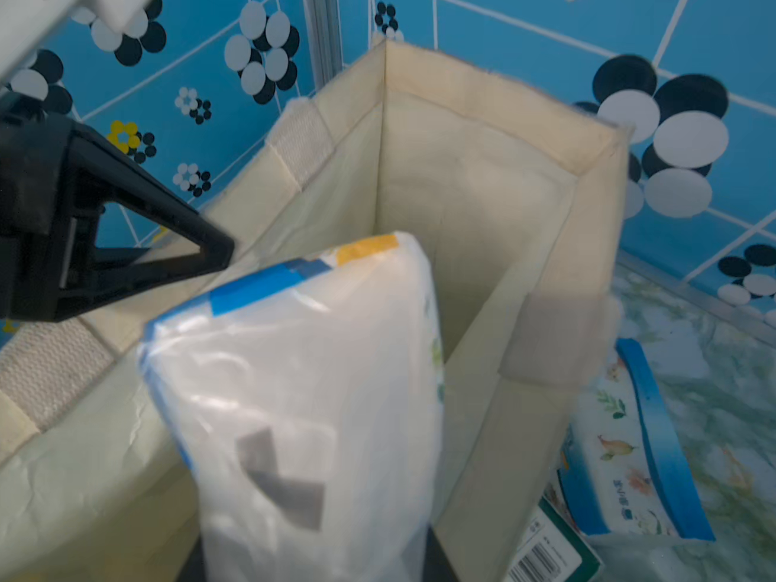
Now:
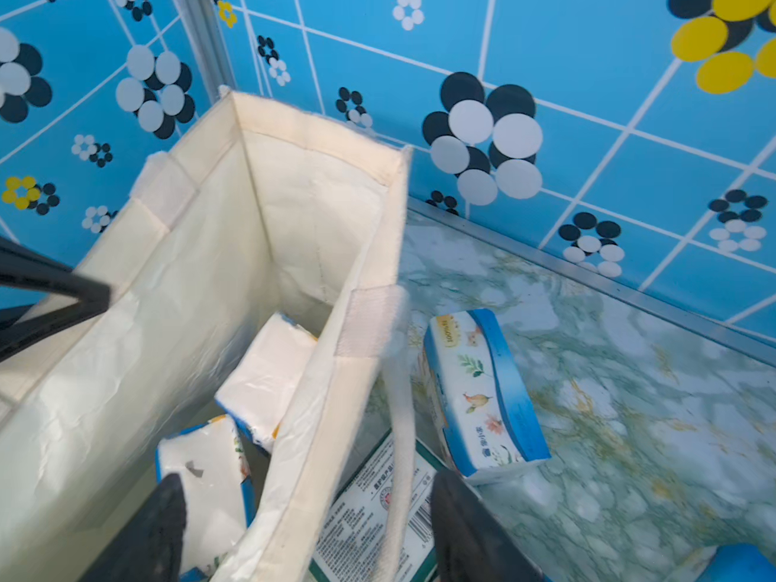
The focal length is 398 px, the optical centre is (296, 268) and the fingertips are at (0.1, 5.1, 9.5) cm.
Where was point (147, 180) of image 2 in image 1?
[285, 126]
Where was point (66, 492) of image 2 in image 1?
[153, 463]
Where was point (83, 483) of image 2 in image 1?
[170, 455]
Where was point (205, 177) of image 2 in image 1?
[345, 135]
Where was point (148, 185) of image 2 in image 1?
[285, 132]
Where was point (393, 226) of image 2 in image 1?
[597, 223]
